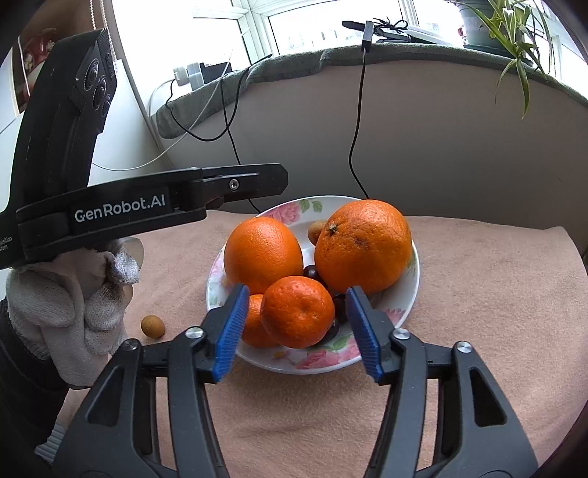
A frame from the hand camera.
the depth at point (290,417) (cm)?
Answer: 11.7
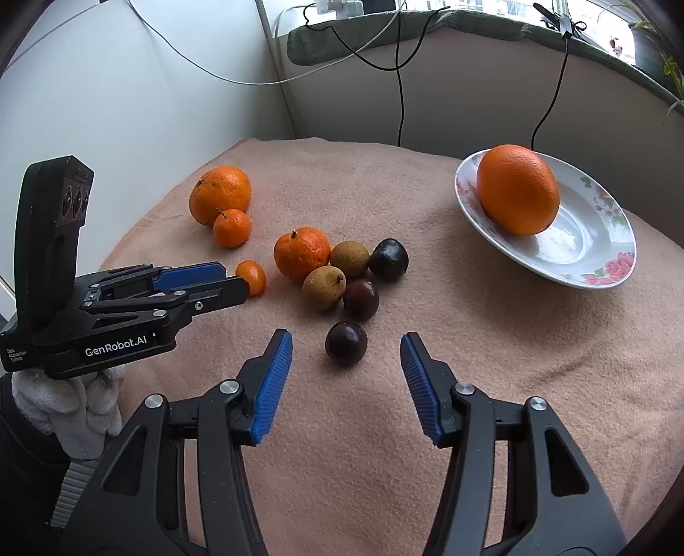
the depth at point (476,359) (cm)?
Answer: 13.1
